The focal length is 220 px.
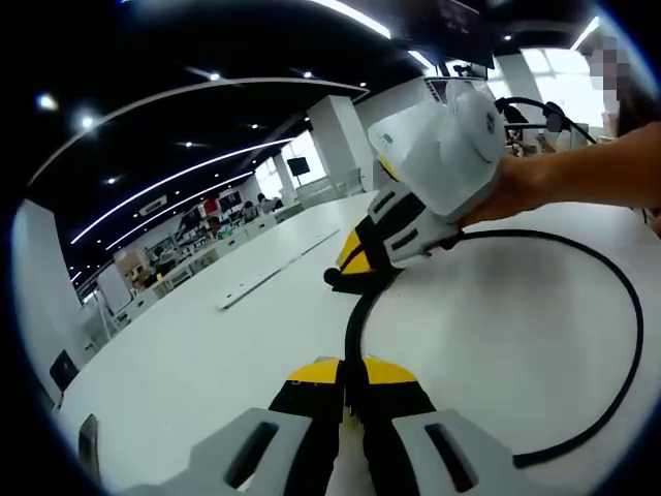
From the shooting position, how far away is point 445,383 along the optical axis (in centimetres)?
9.2

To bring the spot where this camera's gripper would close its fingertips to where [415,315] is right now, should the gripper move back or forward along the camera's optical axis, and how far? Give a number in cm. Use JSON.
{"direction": "forward", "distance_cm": 2.8}

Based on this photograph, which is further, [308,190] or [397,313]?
[308,190]

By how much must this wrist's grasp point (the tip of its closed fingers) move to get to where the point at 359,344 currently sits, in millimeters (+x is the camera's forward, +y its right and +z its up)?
(21, 11, -13)

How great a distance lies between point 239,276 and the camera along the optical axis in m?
0.43

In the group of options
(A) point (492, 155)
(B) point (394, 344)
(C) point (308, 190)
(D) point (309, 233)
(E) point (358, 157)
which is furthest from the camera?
(E) point (358, 157)

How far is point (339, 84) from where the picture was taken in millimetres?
3062

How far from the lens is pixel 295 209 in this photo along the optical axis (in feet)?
8.53

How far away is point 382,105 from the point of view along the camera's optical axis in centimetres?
405.1

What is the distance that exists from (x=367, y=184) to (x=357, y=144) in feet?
2.66

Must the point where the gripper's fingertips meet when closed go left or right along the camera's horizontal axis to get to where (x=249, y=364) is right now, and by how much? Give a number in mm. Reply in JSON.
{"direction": "left", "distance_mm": 83}

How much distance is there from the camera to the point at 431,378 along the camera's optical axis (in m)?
0.10

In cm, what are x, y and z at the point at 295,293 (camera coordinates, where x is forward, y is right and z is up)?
(25.7, -6.3, -4.8)

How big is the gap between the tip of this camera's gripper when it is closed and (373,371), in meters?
0.04

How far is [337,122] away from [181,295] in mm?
3914

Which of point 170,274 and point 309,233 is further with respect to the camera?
point 170,274

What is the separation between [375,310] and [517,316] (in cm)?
11.3

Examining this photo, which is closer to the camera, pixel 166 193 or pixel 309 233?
pixel 309 233

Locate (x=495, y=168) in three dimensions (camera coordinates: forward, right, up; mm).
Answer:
(98, 85, 50)

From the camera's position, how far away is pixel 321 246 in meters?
0.41

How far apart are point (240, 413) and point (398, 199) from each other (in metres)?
0.21

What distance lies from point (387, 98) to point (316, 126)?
5.817 feet

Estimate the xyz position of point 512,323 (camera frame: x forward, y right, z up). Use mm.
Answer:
(103, 104, -43)

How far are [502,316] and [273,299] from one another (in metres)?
0.25

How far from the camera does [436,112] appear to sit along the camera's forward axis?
0.09 m

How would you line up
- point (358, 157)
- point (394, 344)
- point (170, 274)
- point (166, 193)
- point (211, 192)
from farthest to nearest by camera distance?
point (211, 192)
point (166, 193)
point (358, 157)
point (170, 274)
point (394, 344)

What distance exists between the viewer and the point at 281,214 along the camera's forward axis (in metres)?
2.58
